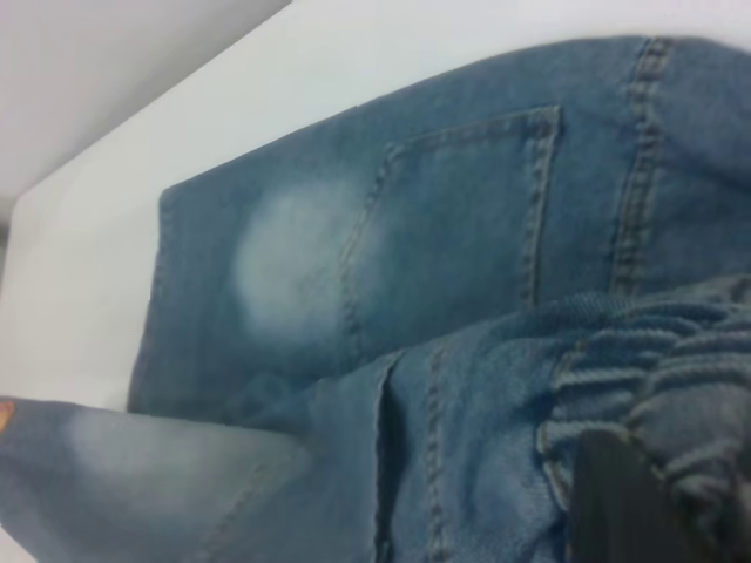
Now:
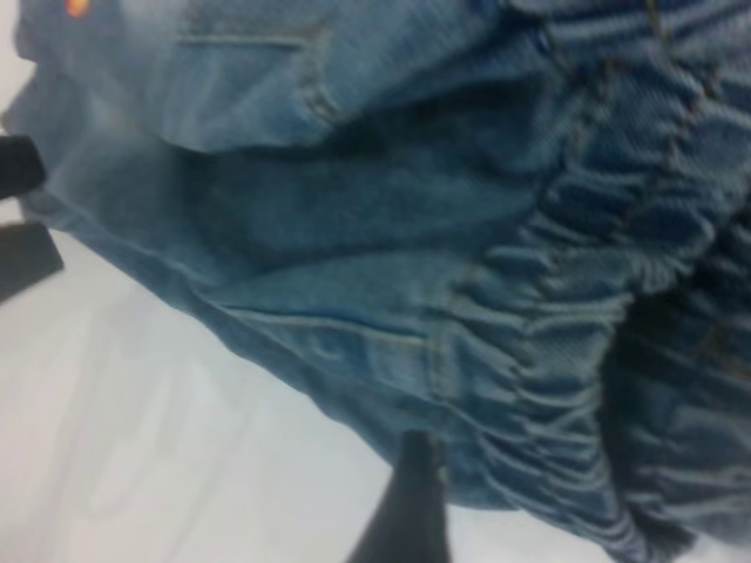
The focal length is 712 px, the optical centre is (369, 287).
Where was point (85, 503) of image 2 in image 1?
out of view
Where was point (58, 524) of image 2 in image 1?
out of view
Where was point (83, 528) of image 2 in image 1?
out of view
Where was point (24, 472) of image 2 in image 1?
out of view
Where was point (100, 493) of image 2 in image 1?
out of view
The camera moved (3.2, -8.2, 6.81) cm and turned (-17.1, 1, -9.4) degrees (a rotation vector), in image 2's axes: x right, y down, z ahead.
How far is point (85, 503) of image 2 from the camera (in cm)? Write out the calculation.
Match in image 1: out of view, so can't triangulate
Depth ≈ 38.4 cm
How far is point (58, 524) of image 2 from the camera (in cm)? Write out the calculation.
Match in image 1: out of view, so can't triangulate
Depth ≈ 41.0 cm
